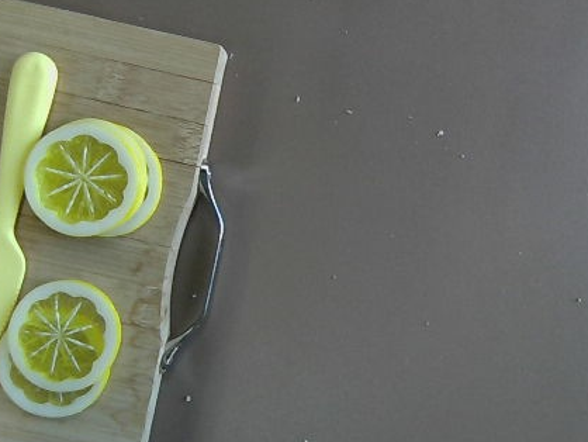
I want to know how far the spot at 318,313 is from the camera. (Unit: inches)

14.3 inches

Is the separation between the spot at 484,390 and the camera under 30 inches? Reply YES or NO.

YES

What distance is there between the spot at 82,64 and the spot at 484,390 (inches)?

11.1 inches

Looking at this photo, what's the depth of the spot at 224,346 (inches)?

14.4 inches

